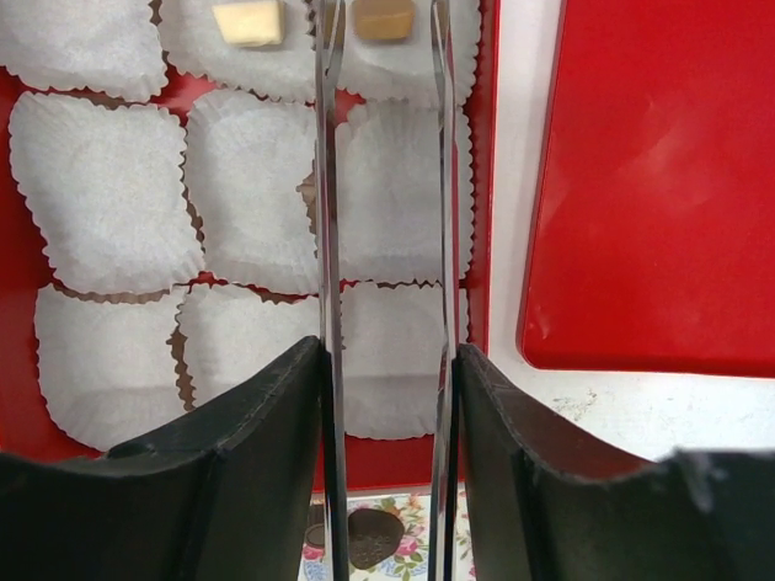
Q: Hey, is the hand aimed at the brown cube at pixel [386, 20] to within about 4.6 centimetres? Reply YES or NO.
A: YES
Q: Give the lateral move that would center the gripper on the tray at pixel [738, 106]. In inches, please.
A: 6.7 inches to the right
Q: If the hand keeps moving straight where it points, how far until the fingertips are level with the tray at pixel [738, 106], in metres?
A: approximately 0.162 metres
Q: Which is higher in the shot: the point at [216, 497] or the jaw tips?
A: the jaw tips
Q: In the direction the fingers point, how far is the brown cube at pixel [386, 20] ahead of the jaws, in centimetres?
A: approximately 14.3 centimetres
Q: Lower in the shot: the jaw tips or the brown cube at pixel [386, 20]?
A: the jaw tips
